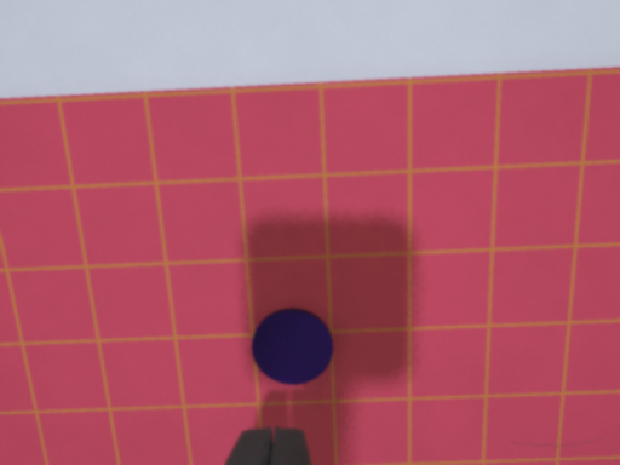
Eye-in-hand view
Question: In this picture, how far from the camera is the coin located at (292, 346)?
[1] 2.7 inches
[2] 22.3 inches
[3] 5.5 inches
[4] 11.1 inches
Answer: 3

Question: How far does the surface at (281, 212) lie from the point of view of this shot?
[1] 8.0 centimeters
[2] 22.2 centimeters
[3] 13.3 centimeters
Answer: 3

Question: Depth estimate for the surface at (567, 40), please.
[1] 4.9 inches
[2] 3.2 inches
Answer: 1

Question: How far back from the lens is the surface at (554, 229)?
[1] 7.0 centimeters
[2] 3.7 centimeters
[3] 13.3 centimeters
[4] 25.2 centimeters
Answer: 3

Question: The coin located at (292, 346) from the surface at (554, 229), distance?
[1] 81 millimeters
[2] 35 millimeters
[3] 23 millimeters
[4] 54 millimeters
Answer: 1

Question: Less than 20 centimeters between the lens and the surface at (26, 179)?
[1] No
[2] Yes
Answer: 2

